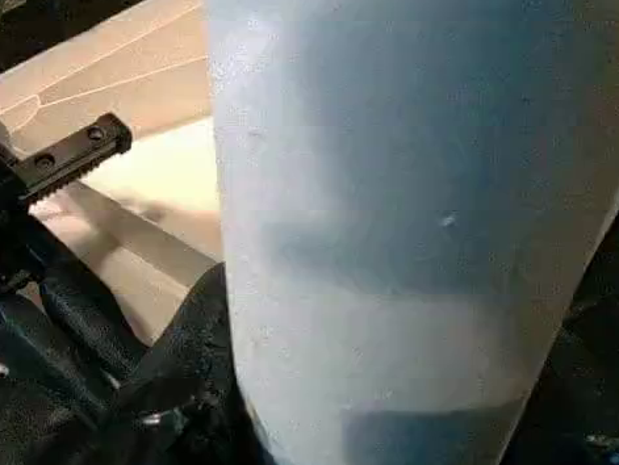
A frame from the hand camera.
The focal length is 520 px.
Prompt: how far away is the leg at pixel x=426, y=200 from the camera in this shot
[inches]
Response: About 1.8 inches.

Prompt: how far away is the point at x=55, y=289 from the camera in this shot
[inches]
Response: About 7.6 inches.

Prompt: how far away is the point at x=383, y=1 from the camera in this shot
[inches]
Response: About 1.5 inches.

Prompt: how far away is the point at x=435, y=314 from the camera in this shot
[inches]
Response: About 2.0 inches.

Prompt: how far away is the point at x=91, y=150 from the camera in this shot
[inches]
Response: About 8.4 inches.

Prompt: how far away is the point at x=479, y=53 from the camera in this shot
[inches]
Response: About 1.6 inches.

